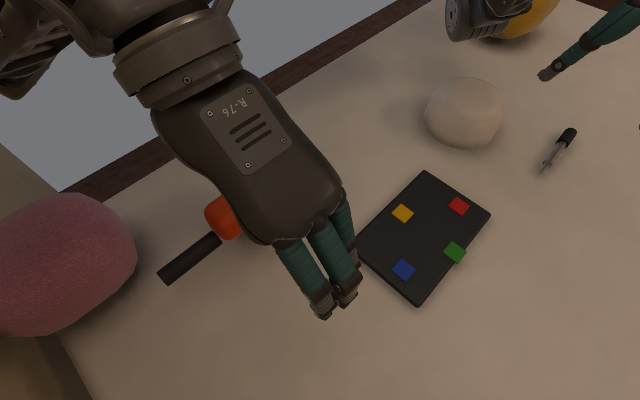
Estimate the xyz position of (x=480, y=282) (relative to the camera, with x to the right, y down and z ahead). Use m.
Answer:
(0.245, 0.126, 0.483)

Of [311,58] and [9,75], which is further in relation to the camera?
[311,58]

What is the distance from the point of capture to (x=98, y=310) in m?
0.450

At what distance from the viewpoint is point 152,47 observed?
136 mm

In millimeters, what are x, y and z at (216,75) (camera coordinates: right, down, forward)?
(-50, -61, 154)

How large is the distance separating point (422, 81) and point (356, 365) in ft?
2.053

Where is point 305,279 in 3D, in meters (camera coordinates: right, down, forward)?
(-0.008, 0.046, 0.185)

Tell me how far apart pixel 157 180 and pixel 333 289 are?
47.9 centimetres

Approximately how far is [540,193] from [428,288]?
301 millimetres

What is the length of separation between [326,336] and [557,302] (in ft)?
1.134

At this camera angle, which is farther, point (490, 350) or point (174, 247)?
point (174, 247)

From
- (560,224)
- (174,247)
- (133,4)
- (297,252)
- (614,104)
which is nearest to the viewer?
(133,4)

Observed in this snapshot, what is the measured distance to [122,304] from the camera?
1.494 feet

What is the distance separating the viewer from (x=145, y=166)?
1566 mm

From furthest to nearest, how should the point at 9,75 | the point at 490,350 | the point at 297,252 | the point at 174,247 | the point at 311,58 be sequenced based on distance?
the point at 311,58, the point at 174,247, the point at 490,350, the point at 9,75, the point at 297,252

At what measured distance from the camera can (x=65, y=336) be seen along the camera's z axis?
17.07 inches

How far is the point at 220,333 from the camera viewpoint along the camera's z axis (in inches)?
17.19

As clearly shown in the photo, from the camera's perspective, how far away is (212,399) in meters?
0.395

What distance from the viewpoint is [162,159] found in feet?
5.223

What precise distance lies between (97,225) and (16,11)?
0.286 meters

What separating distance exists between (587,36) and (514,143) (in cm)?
33.1

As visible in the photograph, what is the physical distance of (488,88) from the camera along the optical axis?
606 millimetres

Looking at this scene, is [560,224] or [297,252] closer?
[297,252]
